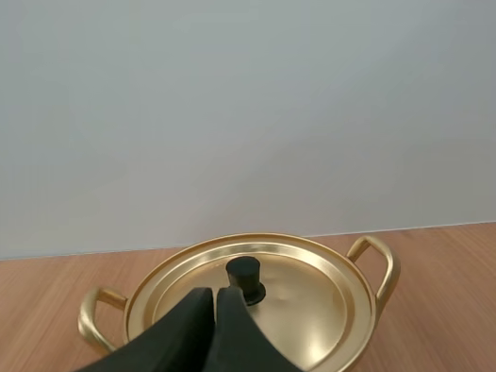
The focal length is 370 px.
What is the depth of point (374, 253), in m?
0.411
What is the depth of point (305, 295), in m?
0.254
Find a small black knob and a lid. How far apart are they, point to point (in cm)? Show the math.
Small black knob: pixel (244, 267), depth ~ 24.6 cm
Lid: pixel (309, 297), depth ~ 25.1 cm
Difference in the image plane ~ 4.9 cm
Depth difference = 25.1 - 24.6 = 0.5 cm
Distance = sqrt(difference in the image plane**2 + depth difference**2) = sqrt(4.9**2 + 0.5**2) = 4.9 cm
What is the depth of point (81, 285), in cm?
39.0
